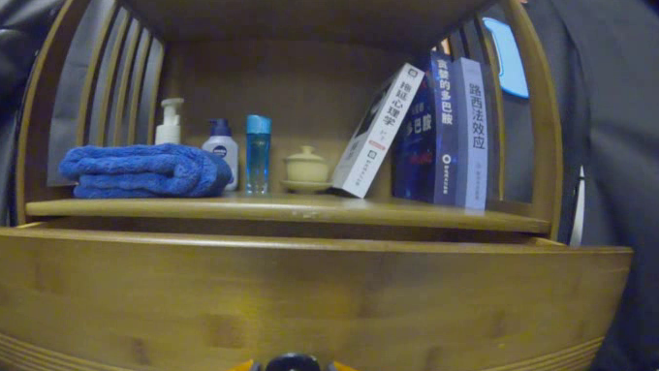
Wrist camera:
How far is the spot at pixel (x=139, y=365) from the spot at pixel (x=237, y=304), in centimetres? Round it. 8 centimetres
Where along the depth axis is the spot at pixel (x=58, y=152), counting from the camera, in centimetres? Round it. 55 centimetres
How far is the spot at pixel (x=438, y=251) from the spot at pixel (x=96, y=287), in centimetres? Round it. 18 centimetres
What depth does the camera see the spot at pixel (x=237, y=304) at, in centimetres? Round it. 13 centimetres
